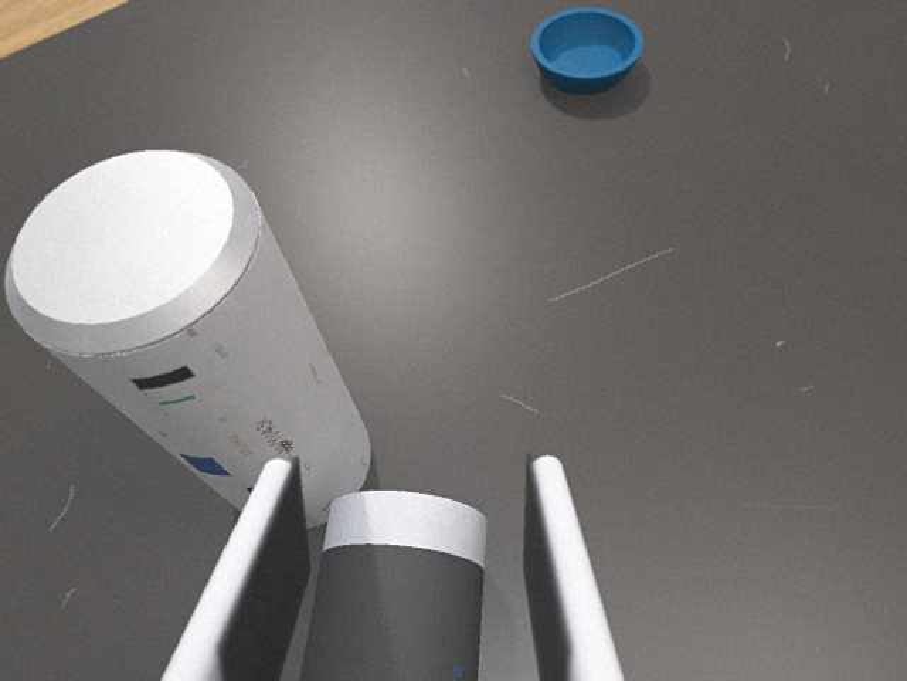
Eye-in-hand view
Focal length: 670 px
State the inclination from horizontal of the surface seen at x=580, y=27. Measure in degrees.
68
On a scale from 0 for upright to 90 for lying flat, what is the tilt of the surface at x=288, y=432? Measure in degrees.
0
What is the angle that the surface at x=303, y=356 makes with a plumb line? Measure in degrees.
0
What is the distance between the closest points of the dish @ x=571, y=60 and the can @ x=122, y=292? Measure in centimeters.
19
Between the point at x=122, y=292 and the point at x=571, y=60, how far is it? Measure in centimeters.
29
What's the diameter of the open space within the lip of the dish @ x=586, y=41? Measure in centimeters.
5
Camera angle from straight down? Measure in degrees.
31
